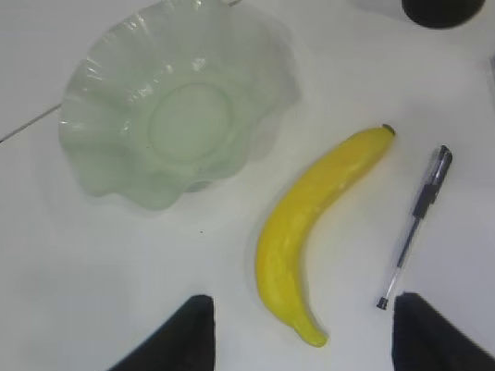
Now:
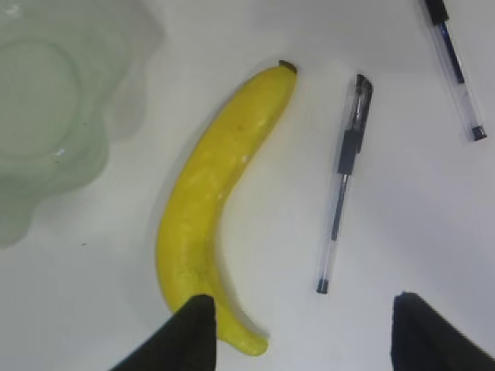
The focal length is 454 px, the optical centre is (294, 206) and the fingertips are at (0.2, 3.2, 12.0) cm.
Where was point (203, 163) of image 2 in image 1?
[311, 182]
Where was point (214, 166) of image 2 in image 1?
[318, 186]
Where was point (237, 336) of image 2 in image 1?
[303, 326]
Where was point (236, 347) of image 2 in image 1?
[300, 335]
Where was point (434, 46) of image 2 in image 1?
out of view
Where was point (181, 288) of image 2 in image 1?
[270, 272]
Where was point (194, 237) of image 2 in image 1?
[291, 235]
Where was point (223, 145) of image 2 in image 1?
[329, 172]
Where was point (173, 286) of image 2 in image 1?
[264, 270]
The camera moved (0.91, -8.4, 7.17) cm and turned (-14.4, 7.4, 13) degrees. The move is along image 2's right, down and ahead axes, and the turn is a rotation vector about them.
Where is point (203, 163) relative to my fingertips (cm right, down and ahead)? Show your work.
Same point in image 1: (311, 182)
Lens distortion: small
Corrected for the turn = (311, 182) rotated by (14.4, -7.4, -13) degrees = (232, 67)
Disparity in y = 67 − 163 = -96 px
Pixels from centre = 67 − 206 = -139 px
Depth = (focal length × move down − pixels from centre × move ahead) / disparity = (454 × (-8.4) − (-139) × 7.17) / (-96) = (-3813.6 − (-996.63)) / (-96) = -2816.97 / (-96) = 29.3 cm
Right of the camera = (x − centre x) × depth / focal length = (203 − 294) × 29.3 / 454 = -5.9 cm
Down from the camera = (y − centre y) × depth / focal length = (163 − 206) × 29.3 / 454 = -2.8 cm
Offset = (right, down, depth) − fingertips = (-5.9, -2.8, 29.3) − (0.2, 3.2, 12.0) = (-6.1, -6.0, 17.3) cm
Between the fingers? no
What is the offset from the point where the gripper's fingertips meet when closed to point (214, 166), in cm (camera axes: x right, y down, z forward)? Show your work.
Same point in image 1: (318, 186)
Lens distortion: small
Corrected for the turn = (318, 186) rotated by (14.4, -7.4, -13) degrees = (240, 70)
Disparity in y = 70 − 166 = -96 px
Pixels from centre = 70 − 206 = -136 px
Depth = (focal length × move down − pixels from centre × move ahead) / disparity = (454 × (-8.4) − (-136) × 7.17) / (-96) = (-3813.6 − (-975.12)) / (-96) = -2838.48 / (-96) = 29.6 cm
Right of the camera = (x − centre x) × depth / focal length = (214 − 294) × 29.6 / 454 = -5.2 cm
Down from the camera = (y − centre y) × depth / focal length = (166 − 206) × 29.6 / 454 = -2.6 cm
Offset = (right, down, depth) − fingertips = (-5.2, -2.6, 29.6) − (0.2, 3.2, 12.0) = (-5.4, -5.8, 17.6) cm
Between the fingers? no
